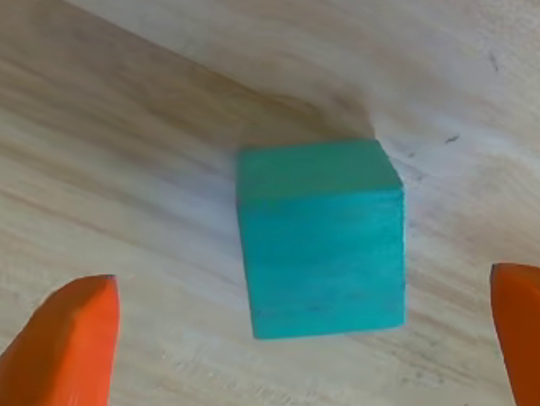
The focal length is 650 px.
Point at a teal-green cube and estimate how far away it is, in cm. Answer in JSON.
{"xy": [320, 204], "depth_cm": 15.3}
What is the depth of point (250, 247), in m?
0.16
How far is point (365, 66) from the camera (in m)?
0.18
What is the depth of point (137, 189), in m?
0.19
